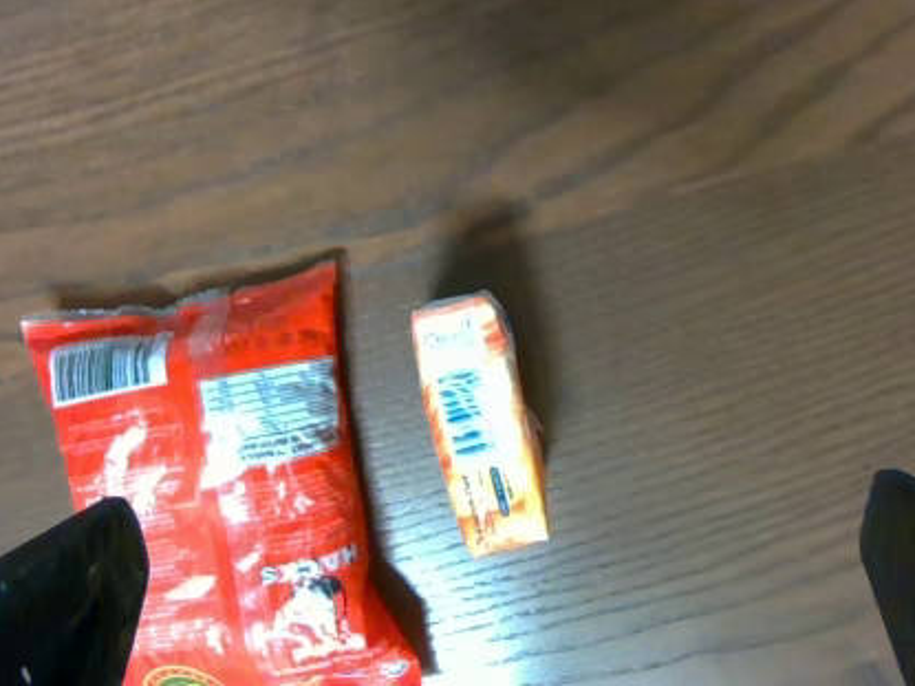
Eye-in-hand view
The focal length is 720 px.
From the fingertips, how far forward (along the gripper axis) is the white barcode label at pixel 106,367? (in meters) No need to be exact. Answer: about 0.13 meters
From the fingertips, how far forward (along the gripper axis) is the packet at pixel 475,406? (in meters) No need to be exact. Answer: about 0.10 meters
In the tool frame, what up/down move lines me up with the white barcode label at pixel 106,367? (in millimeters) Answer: 51 millimeters down
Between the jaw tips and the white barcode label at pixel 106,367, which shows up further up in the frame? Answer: the white barcode label at pixel 106,367
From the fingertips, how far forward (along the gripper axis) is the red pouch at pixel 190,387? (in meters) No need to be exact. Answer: about 0.12 meters
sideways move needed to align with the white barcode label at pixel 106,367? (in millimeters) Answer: 126 millimeters left
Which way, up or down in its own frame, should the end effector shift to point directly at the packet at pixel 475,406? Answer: down
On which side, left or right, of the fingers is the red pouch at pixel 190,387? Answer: left
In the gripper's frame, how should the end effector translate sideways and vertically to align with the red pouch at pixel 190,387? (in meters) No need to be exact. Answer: 0.10 meters left; 0.06 meters down
